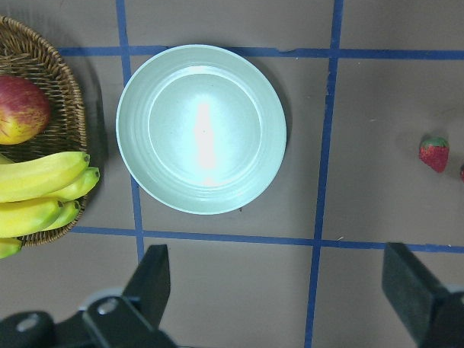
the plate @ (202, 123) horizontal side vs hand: left
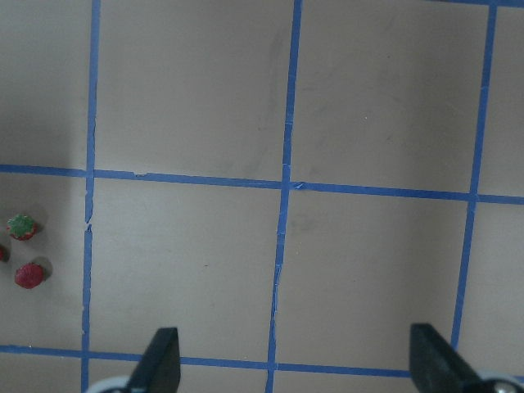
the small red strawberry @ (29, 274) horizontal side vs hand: left
